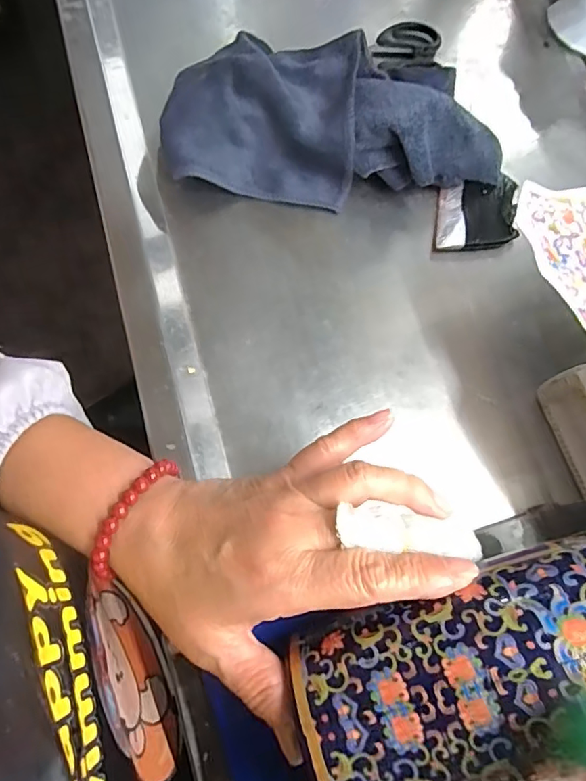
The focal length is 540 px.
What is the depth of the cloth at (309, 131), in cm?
39.1
